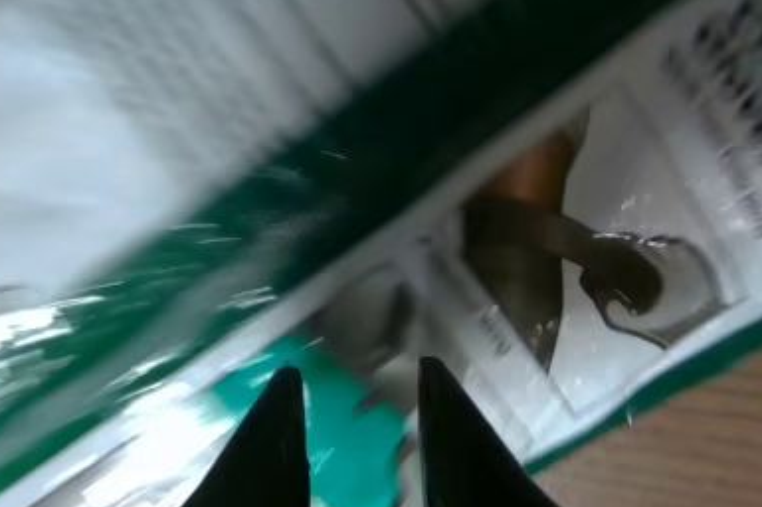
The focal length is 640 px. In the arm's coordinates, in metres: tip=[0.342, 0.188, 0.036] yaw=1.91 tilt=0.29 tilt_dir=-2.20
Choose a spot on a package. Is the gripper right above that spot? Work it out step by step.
Package: pixel (503, 100)
Going straight down, the gripper lands at: (382, 308)
Error right in the image: about 0.023 m
Error up in the image: about 0.045 m
Image right, in the arm's axes = (cos(yaw), sin(yaw)) = (cos(1.91), sin(1.91)) = (-0.333, 0.943)
Image up, in the arm's axes = (-sin(yaw), cos(yaw)) = (-0.943, -0.333)
Move = error right * image right + error up * image up = 0.023 * (-0.333, 0.943) + 0.045 * (-0.943, -0.333) = (-0.050, 0.007) m
New position = tip + move = (0.342, 0.188) + (-0.050, 0.007) = (0.292, 0.195) m
Distance to move = sqrt((-0.050)^2 + 0.007^2) = 0.050 m
Lined up (within 0.02 m)? 0.050 >= 0.02, so no
